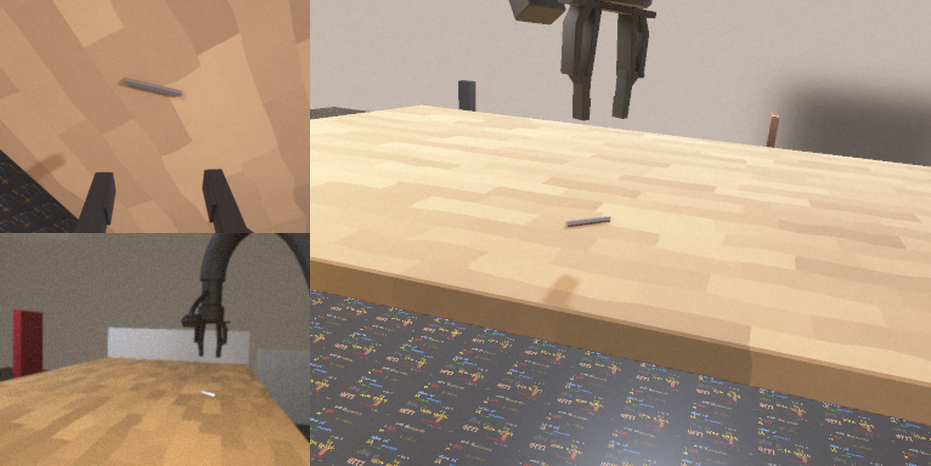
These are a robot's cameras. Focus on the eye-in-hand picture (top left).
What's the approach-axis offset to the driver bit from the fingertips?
About 10.3 cm.
